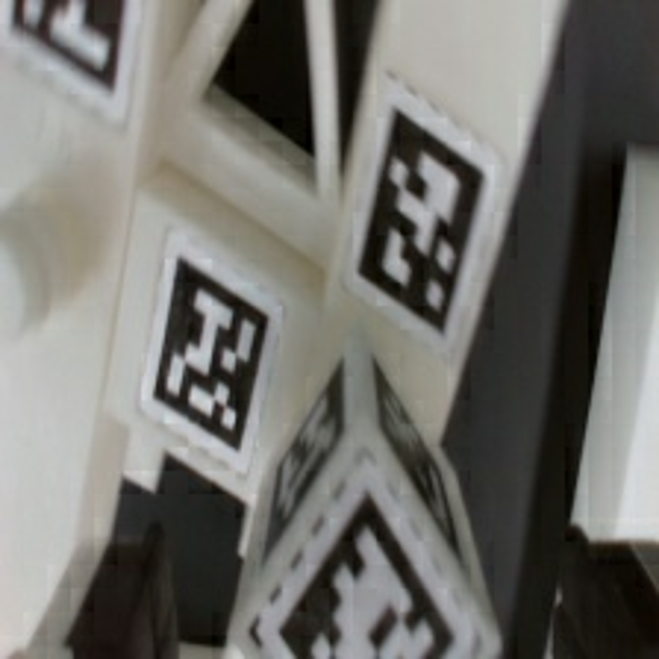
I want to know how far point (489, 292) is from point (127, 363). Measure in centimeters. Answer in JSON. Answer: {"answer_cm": 15.1}
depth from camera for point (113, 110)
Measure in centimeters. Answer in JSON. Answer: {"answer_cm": 9.5}
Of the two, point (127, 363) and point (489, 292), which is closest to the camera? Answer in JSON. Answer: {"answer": "point (127, 363)"}
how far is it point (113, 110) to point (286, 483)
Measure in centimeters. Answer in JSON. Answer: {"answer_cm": 5.5}
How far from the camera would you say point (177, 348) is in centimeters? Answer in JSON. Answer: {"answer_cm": 10.3}
